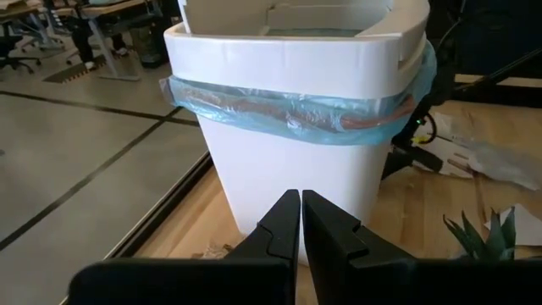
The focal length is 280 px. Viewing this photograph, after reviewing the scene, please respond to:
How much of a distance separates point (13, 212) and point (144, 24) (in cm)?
253.3

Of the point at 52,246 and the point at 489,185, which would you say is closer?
the point at 489,185

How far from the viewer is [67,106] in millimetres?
2893

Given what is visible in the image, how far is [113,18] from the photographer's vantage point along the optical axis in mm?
3150

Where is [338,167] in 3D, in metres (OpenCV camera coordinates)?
(0.056, 0.011, 0.236)

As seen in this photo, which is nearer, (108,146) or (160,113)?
(108,146)

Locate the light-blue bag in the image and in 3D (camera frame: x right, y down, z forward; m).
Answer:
[295,110], at (0.017, -0.033, 0.204)

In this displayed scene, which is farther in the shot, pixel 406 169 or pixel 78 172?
pixel 78 172

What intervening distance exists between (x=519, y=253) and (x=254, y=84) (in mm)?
424

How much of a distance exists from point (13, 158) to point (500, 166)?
3.055 m

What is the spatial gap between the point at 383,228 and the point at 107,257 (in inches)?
16.57

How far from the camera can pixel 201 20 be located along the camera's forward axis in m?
0.245

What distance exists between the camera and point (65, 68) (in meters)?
3.918

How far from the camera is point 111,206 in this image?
5.421 ft

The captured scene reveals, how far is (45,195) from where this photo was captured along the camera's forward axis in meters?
1.804

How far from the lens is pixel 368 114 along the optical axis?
189 millimetres

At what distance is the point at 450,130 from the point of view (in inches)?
23.13

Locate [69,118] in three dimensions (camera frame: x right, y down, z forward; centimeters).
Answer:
(-200.9, -36.0, 267.2)
